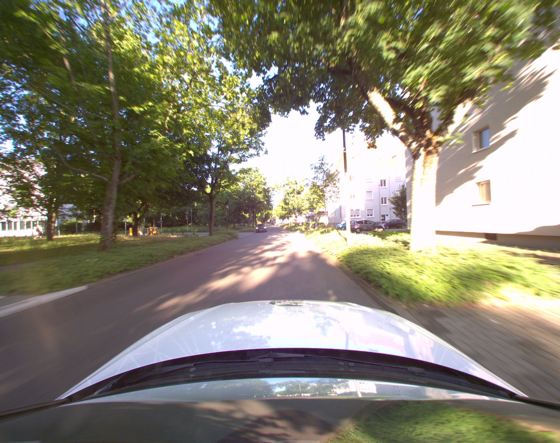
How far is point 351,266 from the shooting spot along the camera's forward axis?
6225 millimetres

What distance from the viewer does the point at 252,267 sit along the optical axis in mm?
7219

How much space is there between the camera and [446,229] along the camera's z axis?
43.0 feet

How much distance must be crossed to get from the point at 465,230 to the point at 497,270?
10429mm

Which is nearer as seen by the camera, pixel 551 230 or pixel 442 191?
pixel 551 230

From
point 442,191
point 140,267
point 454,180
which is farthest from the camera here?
point 442,191

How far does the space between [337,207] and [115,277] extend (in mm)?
36657

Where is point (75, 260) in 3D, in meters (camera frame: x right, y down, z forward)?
(-6.67, 1.28, 6.70)

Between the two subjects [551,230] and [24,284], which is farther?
[551,230]

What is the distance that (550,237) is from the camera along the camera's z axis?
8.21 metres

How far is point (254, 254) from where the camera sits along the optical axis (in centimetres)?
1031

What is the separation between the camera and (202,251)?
508 inches

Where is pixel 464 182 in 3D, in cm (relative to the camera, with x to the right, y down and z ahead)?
(1009, -209, 1173)

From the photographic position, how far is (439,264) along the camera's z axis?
3926 millimetres

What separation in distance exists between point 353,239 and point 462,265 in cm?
497

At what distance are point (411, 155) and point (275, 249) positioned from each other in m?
8.16

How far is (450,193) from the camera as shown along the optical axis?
12.7m

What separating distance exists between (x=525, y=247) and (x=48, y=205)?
87.9 feet

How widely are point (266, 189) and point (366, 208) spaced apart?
20.8 meters

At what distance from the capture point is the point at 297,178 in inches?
1988

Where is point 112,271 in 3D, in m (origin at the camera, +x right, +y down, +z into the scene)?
(-5.42, 1.60, 6.62)

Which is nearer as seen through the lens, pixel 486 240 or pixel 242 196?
pixel 486 240

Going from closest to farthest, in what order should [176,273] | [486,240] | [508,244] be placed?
[176,273], [508,244], [486,240]
